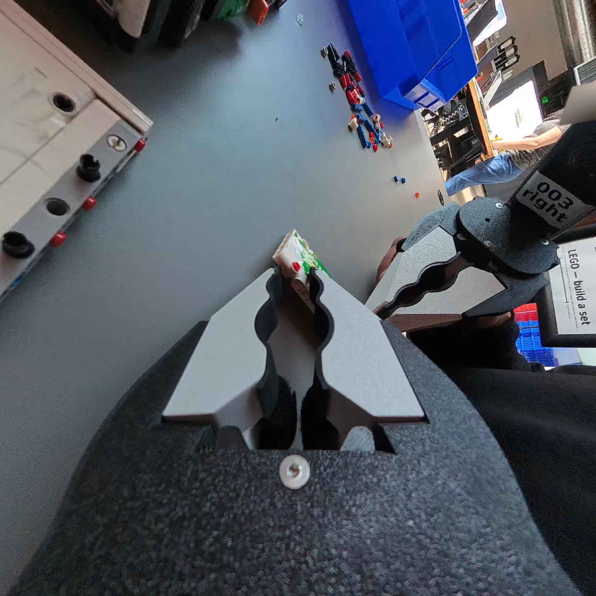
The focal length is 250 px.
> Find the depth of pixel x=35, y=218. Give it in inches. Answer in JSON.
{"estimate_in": 3.0}
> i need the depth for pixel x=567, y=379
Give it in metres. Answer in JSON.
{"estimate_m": 0.229}
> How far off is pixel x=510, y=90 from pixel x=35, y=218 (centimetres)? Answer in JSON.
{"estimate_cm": 472.0}
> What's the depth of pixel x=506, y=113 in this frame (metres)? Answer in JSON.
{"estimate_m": 2.842}
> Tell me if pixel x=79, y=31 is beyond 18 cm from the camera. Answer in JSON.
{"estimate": false}
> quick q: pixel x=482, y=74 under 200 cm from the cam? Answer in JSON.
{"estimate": false}
